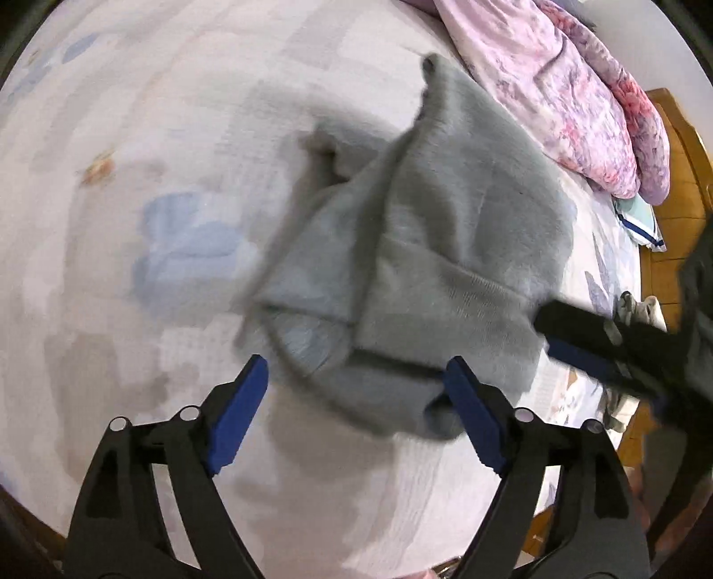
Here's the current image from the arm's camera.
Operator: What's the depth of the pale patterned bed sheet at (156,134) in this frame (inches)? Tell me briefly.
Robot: Approximately 7.6 inches.
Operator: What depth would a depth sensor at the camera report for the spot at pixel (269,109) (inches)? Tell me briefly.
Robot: It's about 9.6 inches away.
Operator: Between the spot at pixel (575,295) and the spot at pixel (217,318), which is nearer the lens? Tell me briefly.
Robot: The spot at pixel (217,318) is nearer.
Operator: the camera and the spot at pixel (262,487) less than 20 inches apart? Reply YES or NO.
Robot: YES
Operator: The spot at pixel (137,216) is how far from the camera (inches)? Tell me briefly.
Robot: Somewhere near 7.4 inches.
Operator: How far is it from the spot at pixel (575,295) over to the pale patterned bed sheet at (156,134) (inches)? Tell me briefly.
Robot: 29.8 inches
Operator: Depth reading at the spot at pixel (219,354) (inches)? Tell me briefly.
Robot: Estimated at 8.6 inches.
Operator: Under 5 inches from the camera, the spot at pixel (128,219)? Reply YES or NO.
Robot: NO
